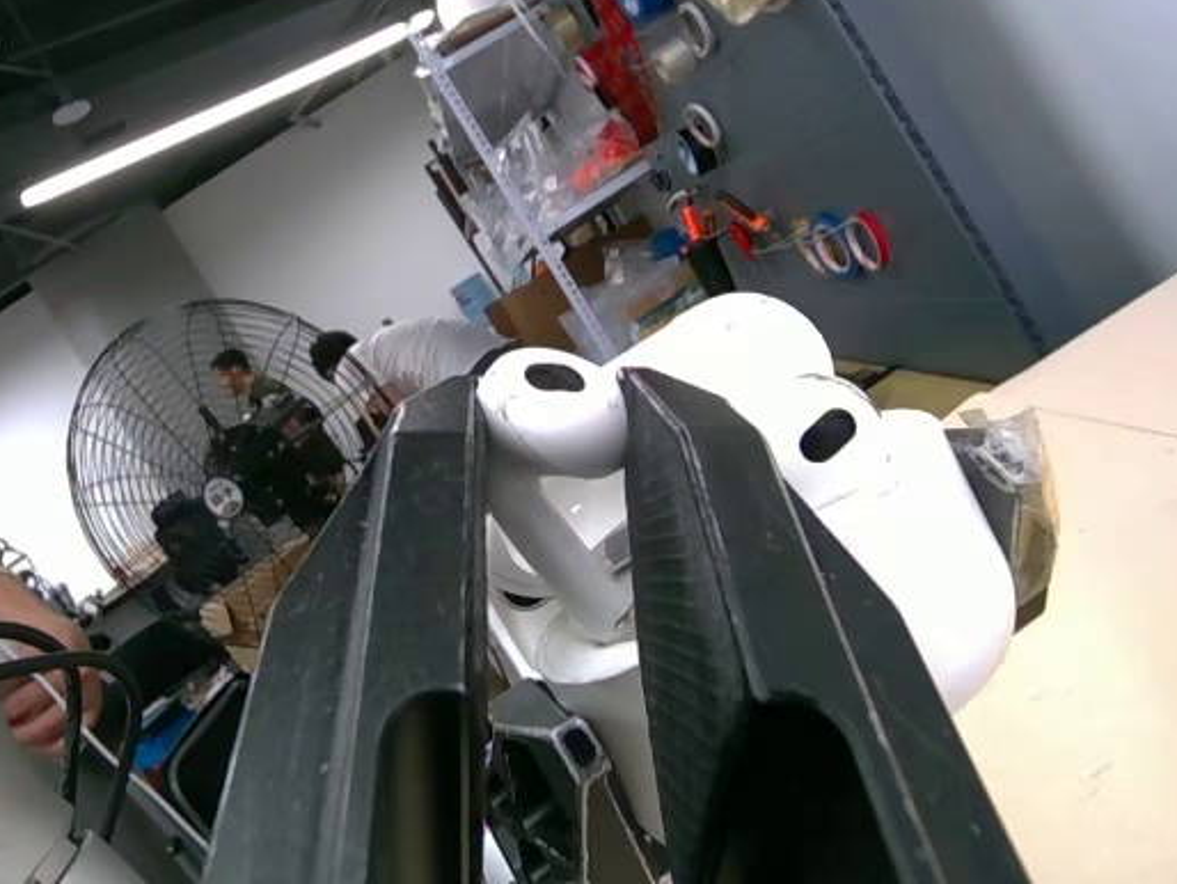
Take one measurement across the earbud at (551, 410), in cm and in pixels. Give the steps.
Actual size ≈ 1.4 cm
Edge pixels: (551, 351), (551, 475)
Apparent size = 475 - 351 = 124 px
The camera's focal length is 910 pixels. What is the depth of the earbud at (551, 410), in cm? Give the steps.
Distance = focal length * actual size / apparent size = 910 * 1.4 / 124 = 10.3 cm
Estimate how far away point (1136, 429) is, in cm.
53.2
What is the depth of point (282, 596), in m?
0.067
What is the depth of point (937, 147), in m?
0.998
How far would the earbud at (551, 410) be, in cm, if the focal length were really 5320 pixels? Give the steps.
Distance = focal length * actual size / apparent size = 5320 * 1.4 / 124 = 60.1 cm
